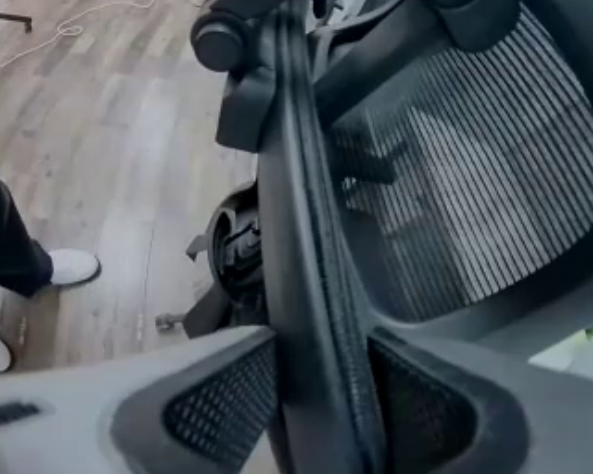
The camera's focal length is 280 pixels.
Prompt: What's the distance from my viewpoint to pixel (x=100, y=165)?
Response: 995 mm

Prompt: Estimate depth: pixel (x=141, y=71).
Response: 1210 mm

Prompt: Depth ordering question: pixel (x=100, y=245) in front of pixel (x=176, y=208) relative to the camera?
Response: yes

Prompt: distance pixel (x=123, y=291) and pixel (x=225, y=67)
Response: 945 mm

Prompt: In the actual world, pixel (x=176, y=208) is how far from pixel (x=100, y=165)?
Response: 364 mm

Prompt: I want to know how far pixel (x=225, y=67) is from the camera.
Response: 170 mm

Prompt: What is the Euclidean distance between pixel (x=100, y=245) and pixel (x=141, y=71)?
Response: 927 mm

